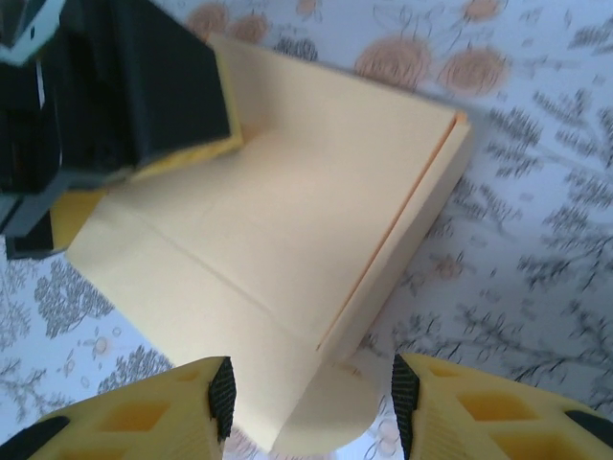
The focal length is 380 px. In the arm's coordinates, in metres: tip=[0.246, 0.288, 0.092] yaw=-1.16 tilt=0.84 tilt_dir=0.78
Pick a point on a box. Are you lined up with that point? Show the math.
Box: at (288, 212)
Where the gripper would land, going straight down: (379, 364)
Error right in the picture ≈ -0.023 m
Error up in the picture ≈ 0.059 m
Picture right, in the arm's axes = (cos(yaw), sin(yaw)) = (cos(-1.16), sin(-1.16)) = (0.399, -0.917)
Picture up, in the arm's axes = (-sin(yaw), cos(yaw)) = (0.917, 0.399)
Move = error right * picture right + error up * picture up = -0.023 * (0.399, -0.917) + 0.059 * (0.917, 0.399) = (0.045, 0.045) m
Target = tip + move = (0.246, 0.288) + (0.045, 0.045) = (0.291, 0.333) m
Distance to move = sqrt(0.045^2 + 0.045^2) = 0.064 m
Lined up (within 0.02 m)? 0.064 >= 0.02, so no
